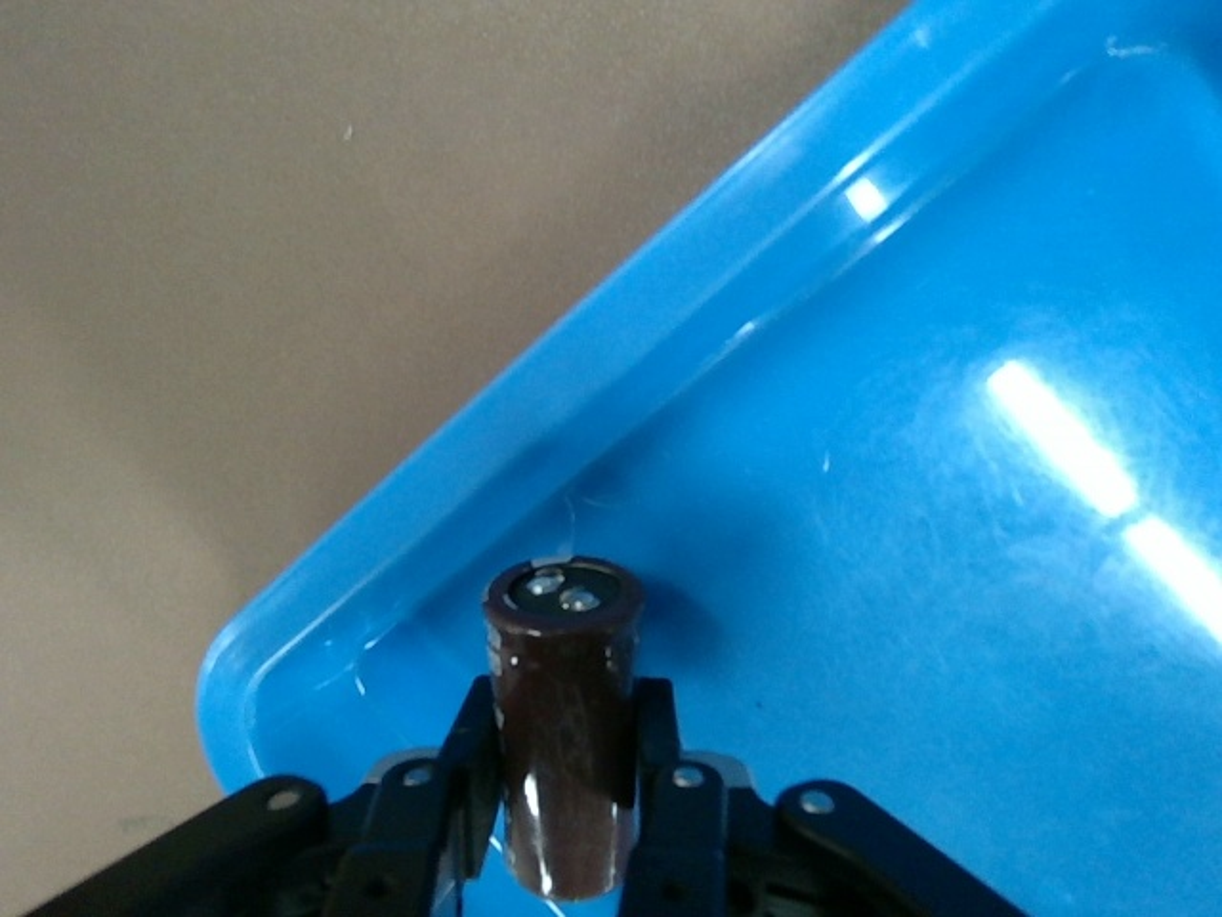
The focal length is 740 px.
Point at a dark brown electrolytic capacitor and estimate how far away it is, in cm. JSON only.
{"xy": [562, 619], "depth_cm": 12.9}
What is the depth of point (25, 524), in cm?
20.1
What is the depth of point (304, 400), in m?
0.17
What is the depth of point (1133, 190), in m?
0.13
